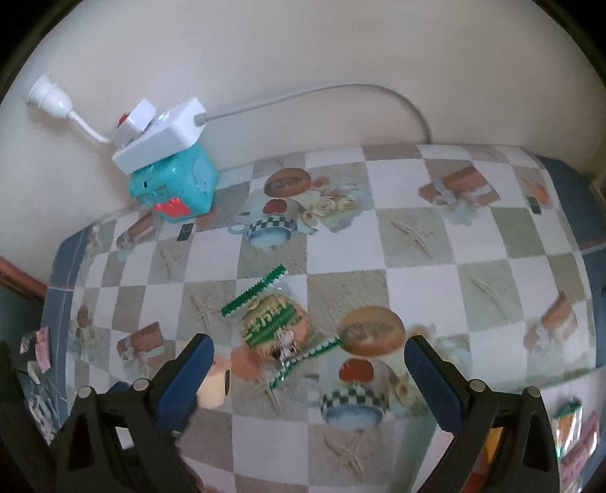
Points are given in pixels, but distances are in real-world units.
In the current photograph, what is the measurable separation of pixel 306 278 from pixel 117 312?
0.259 metres

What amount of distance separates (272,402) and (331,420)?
49 millimetres

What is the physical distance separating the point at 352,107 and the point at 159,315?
30.7cm

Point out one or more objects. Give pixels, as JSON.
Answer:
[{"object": "clear-wrapped cookie packet", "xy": [275, 326]}, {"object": "green-rimmed tray", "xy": [568, 429]}]

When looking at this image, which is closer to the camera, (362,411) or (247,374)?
(362,411)

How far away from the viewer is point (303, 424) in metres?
0.151

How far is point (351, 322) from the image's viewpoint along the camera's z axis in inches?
6.95

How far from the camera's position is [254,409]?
162 mm

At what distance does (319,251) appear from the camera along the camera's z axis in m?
0.206

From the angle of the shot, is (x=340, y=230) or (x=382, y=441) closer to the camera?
(x=382, y=441)

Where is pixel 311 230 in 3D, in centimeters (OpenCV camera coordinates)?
(0.4, -3.5, 21.7)

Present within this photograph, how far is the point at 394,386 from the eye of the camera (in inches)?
5.93

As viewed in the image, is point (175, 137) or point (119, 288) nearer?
point (175, 137)

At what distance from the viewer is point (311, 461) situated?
0.137m

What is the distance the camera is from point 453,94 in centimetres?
16.7

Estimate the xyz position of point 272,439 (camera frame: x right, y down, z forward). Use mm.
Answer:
(-28, 139, 150)

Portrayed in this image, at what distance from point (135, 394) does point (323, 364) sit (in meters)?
0.137

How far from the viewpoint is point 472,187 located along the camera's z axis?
0.647 ft
